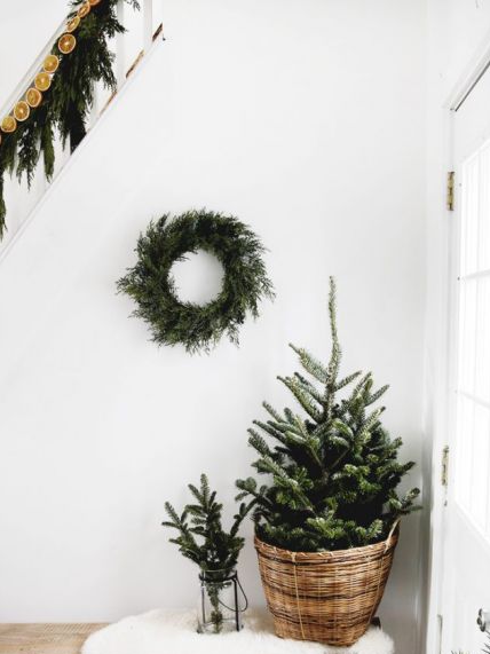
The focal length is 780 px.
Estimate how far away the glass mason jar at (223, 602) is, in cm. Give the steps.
Edges: (232, 570), (232, 631)
Physical span ≈ 20.5 cm
Apparent span = 631 − 570 = 61 px
Distance from the camera = focal length × physical span ÷ apparent span = 780 × 20.5 ÷ 61 = 262.1 cm
